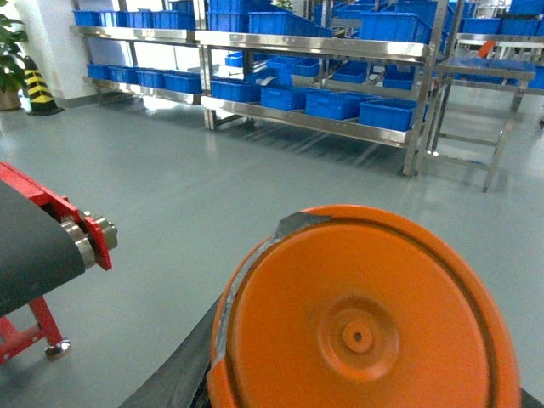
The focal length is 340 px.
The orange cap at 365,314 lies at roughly 0.09 m from the camera.
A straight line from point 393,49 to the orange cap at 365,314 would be 2.33 m long.
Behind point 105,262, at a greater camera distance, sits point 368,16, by 1.55 m.
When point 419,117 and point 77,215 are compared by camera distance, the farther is point 419,117.
